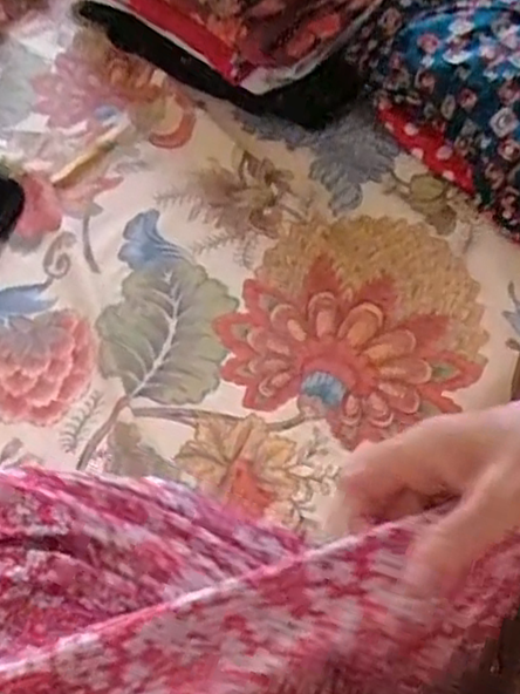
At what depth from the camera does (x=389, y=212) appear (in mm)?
617

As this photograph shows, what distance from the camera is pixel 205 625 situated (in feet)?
1.268

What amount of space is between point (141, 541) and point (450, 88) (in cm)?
38.5

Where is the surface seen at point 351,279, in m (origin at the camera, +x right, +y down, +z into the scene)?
(0.067, -0.048, 0.589)

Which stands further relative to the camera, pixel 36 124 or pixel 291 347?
pixel 36 124

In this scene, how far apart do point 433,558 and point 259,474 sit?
17.6 centimetres

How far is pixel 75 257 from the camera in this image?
618 mm

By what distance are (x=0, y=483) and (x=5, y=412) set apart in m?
0.072

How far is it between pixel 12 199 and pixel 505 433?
45.3cm

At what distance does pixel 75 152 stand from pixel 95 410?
256 millimetres

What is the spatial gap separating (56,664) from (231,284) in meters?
0.302

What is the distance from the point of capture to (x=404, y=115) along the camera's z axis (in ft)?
2.075

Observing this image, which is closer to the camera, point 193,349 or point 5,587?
point 5,587

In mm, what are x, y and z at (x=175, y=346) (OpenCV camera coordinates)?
(-60, 0, 574)

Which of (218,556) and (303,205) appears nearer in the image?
(218,556)

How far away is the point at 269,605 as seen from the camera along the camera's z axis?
0.381 meters

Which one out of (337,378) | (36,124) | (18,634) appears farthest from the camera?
(36,124)

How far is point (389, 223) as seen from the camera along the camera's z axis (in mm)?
614

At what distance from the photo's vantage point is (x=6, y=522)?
48.2 centimetres

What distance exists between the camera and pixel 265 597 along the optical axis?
1.248ft

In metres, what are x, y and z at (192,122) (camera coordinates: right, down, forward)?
(-0.056, -0.188, 0.690)

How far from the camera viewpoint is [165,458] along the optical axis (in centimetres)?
51.9

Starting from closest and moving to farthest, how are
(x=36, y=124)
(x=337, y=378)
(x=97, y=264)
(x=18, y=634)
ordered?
(x=18, y=634), (x=337, y=378), (x=97, y=264), (x=36, y=124)
